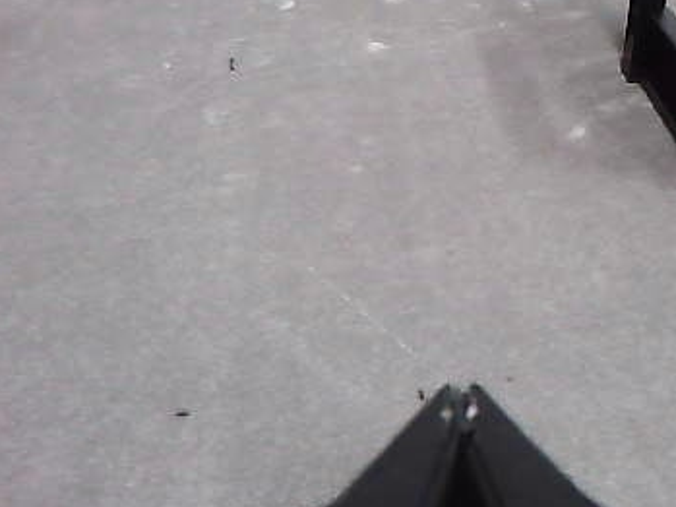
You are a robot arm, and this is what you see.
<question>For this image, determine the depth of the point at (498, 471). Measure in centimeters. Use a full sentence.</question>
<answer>The camera is separated from the point at (498, 471) by 10.0 cm.</answer>
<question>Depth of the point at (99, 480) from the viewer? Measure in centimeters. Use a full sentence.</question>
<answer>The camera sees the point at (99, 480) at a depth of 25.6 cm.</answer>
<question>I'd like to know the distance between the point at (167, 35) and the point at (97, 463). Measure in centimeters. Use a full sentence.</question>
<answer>The point at (167, 35) and the point at (97, 463) are 30.0 cm apart.</answer>
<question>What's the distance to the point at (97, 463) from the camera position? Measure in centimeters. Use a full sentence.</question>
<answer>From the viewpoint of this photo, the point at (97, 463) is 26.1 cm away.</answer>
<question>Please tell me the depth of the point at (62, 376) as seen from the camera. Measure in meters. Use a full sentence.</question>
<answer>The point at (62, 376) lies at roughly 0.290 m from the camera.</answer>
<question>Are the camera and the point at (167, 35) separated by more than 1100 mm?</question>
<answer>No.</answer>
